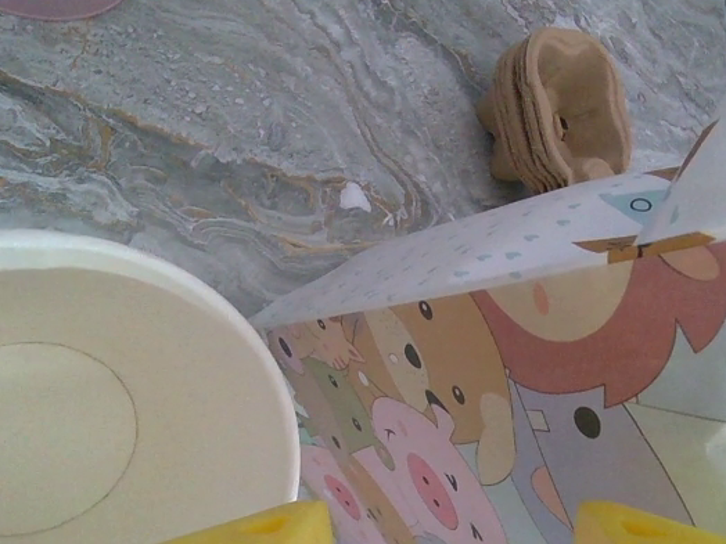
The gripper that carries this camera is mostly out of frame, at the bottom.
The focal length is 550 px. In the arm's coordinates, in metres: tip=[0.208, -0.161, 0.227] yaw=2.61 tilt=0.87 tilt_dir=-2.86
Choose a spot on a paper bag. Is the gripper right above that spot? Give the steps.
Paper bag: at (549, 409)
Spot straight below the gripper: (168, 449)
Gap right in the image ~ 0.030 m
Gap up in the image ~ 0.020 m
Image right, in the arm's axes = (cos(yaw), sin(yaw)) = (cos(2.61), sin(2.61)) = (-0.862, 0.507)
Image up, in the arm's axes = (-sin(yaw), cos(yaw)) = (-0.507, -0.862)
Move = gap right * image right + gap up * image up = 0.030 * (-0.862, 0.507) + 0.020 * (-0.507, -0.862) = (-0.036, -0.002) m
Target = tip + move = (0.208, -0.161) + (-0.036, -0.002) = (0.172, -0.163) m
Distance to move = sqrt((-0.036)**2 + (-0.002)**2) = 0.036 m
Lined up (within 0.02 m)? 0.036 >= 0.02, so no
